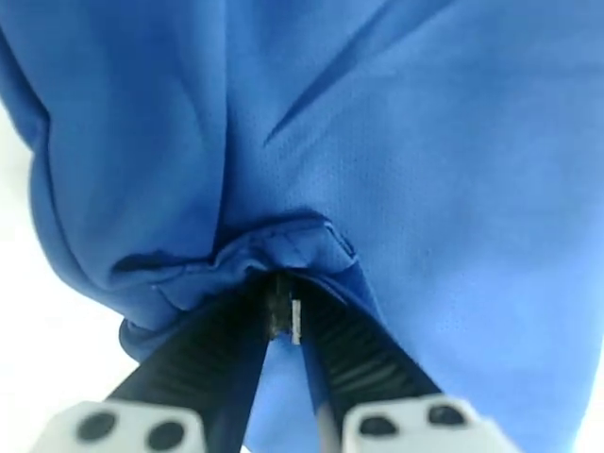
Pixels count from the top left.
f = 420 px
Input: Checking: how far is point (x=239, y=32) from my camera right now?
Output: roughly 9.5 centimeters
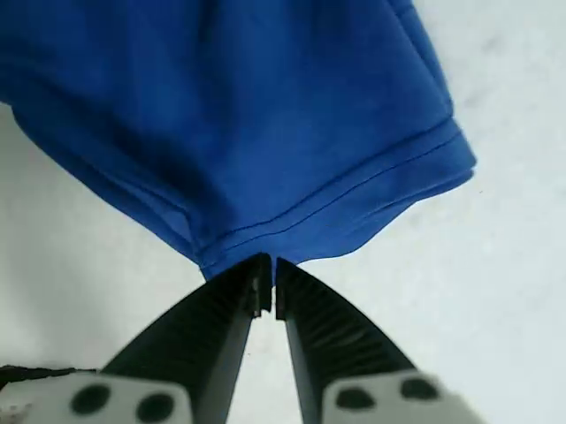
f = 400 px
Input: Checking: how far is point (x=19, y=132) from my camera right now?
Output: roughly 18.7 centimeters
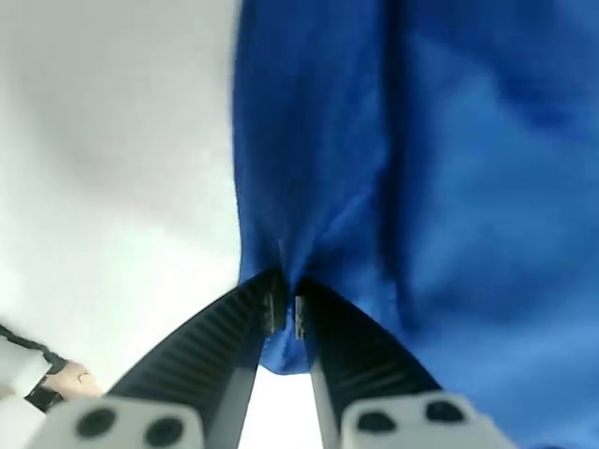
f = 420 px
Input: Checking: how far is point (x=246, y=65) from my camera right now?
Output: roughly 9.5 centimeters
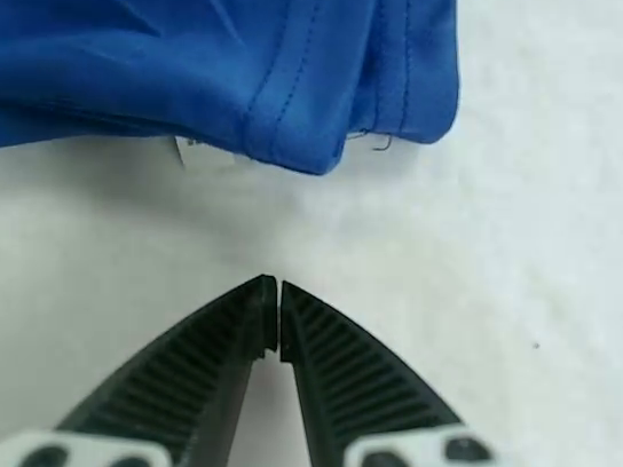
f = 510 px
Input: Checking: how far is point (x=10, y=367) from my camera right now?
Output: roughly 14.7 centimeters
